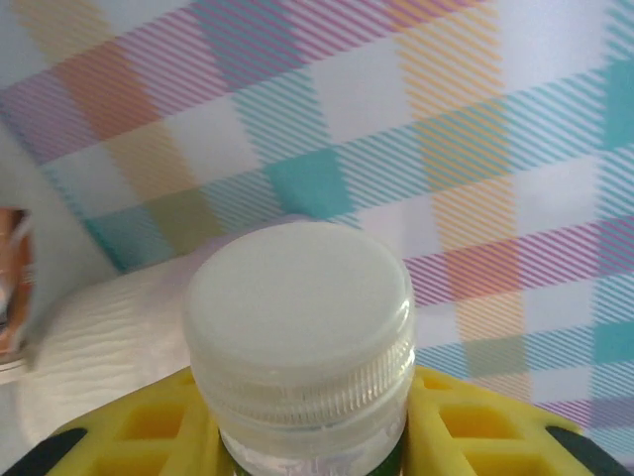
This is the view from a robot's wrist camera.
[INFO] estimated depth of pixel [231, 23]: 14.5 inches
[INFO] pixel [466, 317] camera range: 21.7 inches
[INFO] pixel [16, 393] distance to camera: 15.1 inches
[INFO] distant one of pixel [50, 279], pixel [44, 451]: pixel [50, 279]
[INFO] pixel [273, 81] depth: 15.6 inches
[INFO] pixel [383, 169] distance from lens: 17.2 inches
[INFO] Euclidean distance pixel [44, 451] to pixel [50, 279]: 18.5 inches
